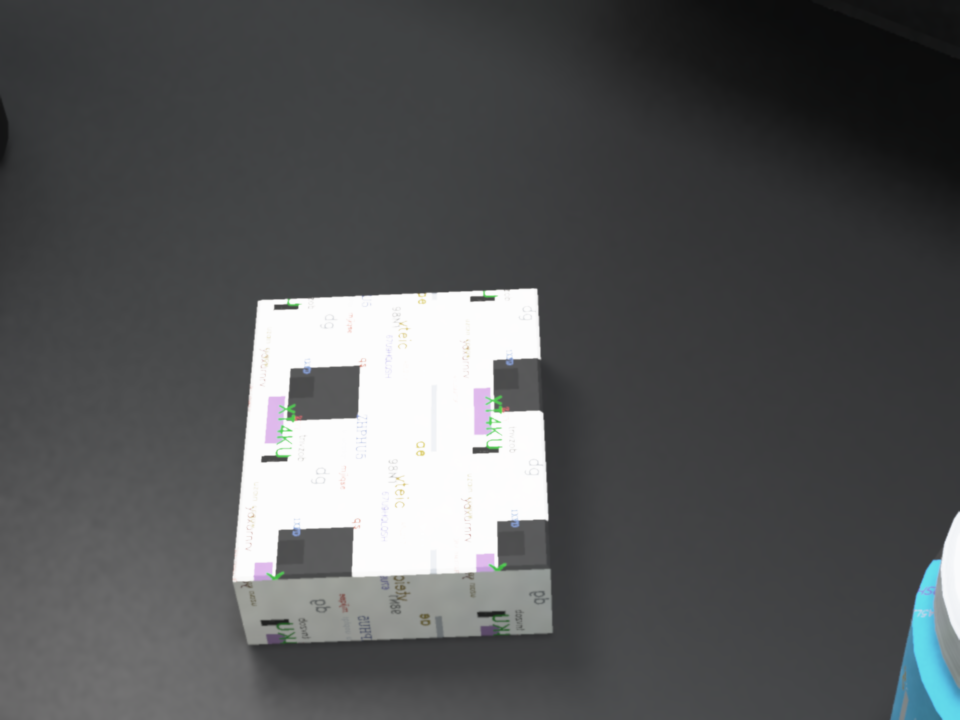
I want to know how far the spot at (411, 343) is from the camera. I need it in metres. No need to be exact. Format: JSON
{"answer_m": 0.49}
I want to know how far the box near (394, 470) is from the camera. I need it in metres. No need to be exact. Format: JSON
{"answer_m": 0.46}
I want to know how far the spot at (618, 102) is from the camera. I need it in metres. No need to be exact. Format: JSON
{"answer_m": 0.59}
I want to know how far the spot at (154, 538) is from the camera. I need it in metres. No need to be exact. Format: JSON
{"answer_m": 0.48}
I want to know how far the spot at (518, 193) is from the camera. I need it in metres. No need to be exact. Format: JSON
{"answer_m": 0.56}
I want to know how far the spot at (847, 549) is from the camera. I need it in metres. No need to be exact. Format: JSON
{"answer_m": 0.47}
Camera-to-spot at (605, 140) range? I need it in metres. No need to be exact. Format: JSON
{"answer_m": 0.58}
